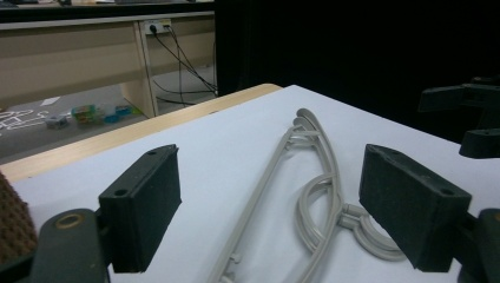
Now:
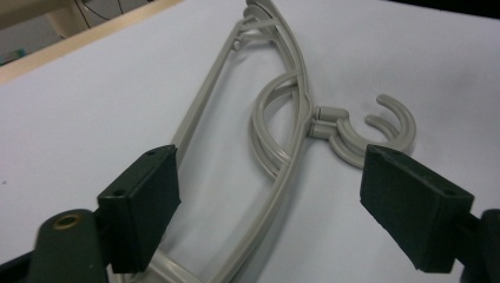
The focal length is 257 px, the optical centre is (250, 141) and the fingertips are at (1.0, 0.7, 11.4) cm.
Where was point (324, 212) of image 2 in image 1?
out of view
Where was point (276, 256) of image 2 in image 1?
out of view
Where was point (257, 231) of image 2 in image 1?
out of view
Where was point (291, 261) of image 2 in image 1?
out of view
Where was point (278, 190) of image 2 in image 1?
[316, 259]
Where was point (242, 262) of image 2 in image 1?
out of view
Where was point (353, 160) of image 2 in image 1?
[371, 249]
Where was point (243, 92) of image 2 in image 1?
[290, 182]
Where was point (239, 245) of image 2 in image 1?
out of view
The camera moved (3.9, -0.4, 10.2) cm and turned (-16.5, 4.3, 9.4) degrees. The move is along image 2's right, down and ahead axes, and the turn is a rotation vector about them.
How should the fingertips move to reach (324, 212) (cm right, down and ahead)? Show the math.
Same point in image 1: out of view, so can't triangulate
Depth ≈ 19.2 cm
Right of the camera = (x − centre x) × depth ÷ focal length = (324 − 250) × 19.2 ÷ 257 = 5.5 cm
Down from the camera = (y − centre y) × depth ÷ focal length = (212 − 141) × 19.2 ÷ 257 = 5.3 cm
Offset = (right, down, depth) − fingertips = (5.5, 5.3, 19.2) − (1.0, 0.7, 11.4) = (4.5, 4.6, 7.8) cm
Between the fingers? no
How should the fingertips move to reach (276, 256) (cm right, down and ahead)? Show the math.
Same point in image 1: out of view, so can't triangulate
Depth ≈ 17.3 cm
Right of the camera = (x − centre x) × depth ÷ focal length = (276 − 250) × 17.3 ÷ 257 = 1.8 cm
Down from the camera = (y − centre y) × depth ÷ focal length = (256 − 141) × 17.3 ÷ 257 = 7.7 cm
Offset = (right, down, depth) − fingertips = (1.8, 7.7, 17.3) − (1.0, 0.7, 11.4) = (0.8, 7.0, 5.9) cm
Between the fingers? no
